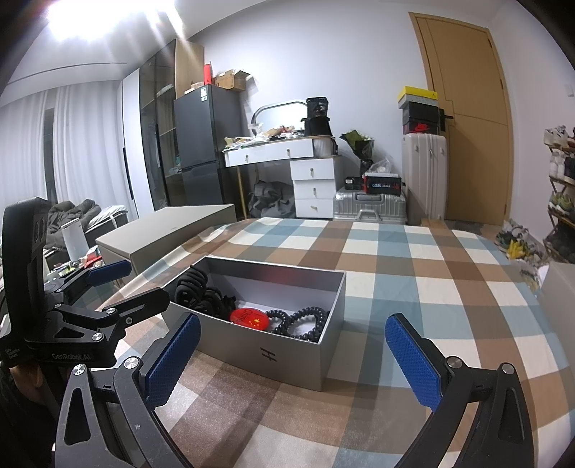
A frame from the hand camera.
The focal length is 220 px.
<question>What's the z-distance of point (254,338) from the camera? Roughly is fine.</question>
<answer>0.15 metres</answer>
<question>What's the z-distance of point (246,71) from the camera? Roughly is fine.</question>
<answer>1.76 metres</answer>
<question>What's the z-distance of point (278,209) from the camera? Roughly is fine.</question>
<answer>1.95 metres</answer>
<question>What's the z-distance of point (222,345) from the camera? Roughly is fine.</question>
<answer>0.18 metres</answer>
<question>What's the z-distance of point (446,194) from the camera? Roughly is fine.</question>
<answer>1.24 metres</answer>
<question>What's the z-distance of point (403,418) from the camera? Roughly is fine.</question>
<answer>0.12 metres</answer>
